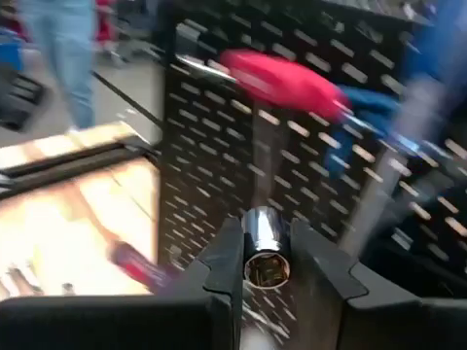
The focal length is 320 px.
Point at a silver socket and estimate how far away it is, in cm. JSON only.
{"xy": [264, 255], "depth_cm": 9.5}
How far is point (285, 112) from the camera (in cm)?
24.1
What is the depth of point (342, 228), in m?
0.26
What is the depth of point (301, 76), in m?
0.18
